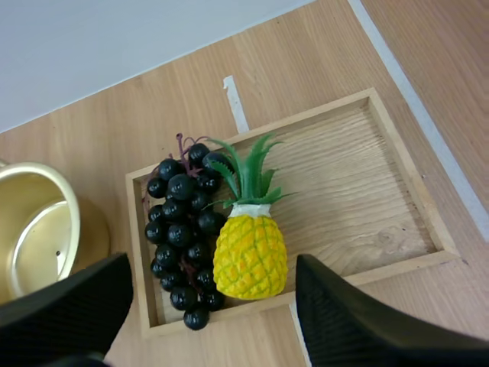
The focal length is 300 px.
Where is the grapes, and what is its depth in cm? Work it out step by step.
Location: (179, 230)
Edges: (182, 310), (191, 146)
Span in pixels = √((191 − 182)² + (310 − 146)²) = 164 px
Actual span ≈ 13.8 cm
Depth = focal length × actual span ÷ span in pixels = 300 × 13.8 ÷ 164 = 25.2 cm
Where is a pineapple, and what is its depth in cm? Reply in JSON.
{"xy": [250, 256], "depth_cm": 20.9}
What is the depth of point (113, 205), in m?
0.332
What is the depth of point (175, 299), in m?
0.227
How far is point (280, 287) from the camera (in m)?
0.219
